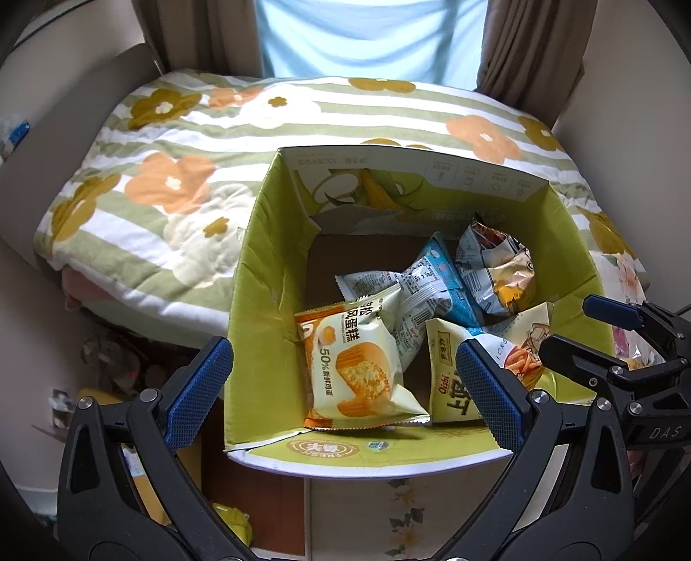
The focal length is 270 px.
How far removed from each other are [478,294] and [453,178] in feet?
0.40

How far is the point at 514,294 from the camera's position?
203mm

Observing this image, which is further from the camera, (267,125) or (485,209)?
(267,125)

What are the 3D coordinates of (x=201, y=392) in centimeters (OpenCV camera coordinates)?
(-5.1, 4.6, 7.7)

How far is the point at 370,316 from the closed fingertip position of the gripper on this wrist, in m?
0.07

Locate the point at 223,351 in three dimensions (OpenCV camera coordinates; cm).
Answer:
(-5.0, 3.6, 9.8)

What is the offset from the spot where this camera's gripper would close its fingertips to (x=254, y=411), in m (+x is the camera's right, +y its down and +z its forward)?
(-0.057, 0.058, 0.012)

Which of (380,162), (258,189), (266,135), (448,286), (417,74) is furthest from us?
(417,74)

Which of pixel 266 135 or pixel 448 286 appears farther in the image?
pixel 266 135

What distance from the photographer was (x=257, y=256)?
188mm

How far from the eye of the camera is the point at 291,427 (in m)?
0.18

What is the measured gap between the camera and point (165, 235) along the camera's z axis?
0.49 meters

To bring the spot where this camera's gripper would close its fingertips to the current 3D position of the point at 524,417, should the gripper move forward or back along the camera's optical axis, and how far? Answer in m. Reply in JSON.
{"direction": "back", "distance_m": 0.075}

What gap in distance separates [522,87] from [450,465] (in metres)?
1.52

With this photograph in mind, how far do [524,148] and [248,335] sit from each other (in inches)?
41.69

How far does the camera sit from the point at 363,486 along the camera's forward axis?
0.629 ft

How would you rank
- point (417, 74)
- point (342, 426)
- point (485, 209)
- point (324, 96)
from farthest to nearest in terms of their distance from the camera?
point (417, 74), point (324, 96), point (485, 209), point (342, 426)

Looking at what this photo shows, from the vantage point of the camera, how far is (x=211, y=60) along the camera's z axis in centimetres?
92.3

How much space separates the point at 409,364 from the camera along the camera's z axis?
224 mm

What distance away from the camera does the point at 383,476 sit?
104mm

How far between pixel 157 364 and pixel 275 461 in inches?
43.43

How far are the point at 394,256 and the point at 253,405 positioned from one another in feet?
0.73

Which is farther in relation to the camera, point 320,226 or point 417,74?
point 417,74

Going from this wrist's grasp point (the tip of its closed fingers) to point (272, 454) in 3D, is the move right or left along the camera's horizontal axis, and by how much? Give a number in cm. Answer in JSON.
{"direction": "left", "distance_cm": 4.1}

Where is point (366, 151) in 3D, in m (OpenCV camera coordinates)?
(0.020, -0.106, 0.236)

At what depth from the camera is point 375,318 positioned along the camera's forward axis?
20.2 cm

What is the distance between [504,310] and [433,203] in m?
0.14
